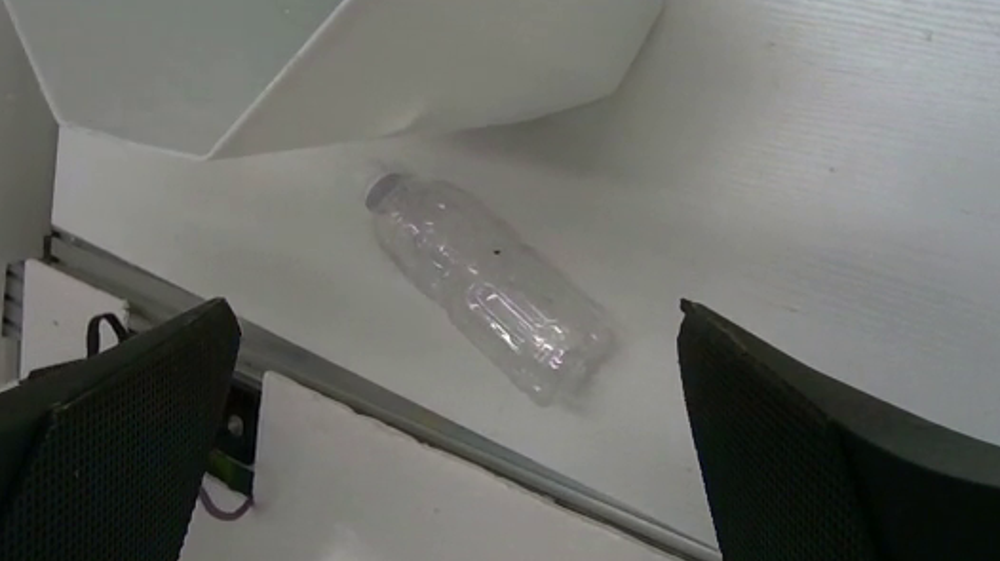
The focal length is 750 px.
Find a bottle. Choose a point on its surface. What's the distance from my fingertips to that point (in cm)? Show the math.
Where the fingertips would meet: at (455, 313), depth: about 14.9 cm
Bottle: at (514, 305), depth: about 46.7 cm
Ahead = object depth - fingertip depth = 46.7 - 14.9 = 31.8 cm
Right of the fingertips: about 2.3 cm
Down from the fingertips: about 3.0 cm
Distance = sqrt(ahead^2 + right^2 + down^2) = sqrt(31.8^2 + 2.3^2 + 3.0^2) = 32.0 cm
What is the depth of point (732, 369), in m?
0.116
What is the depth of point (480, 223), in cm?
51.0
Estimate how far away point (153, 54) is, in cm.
30.7
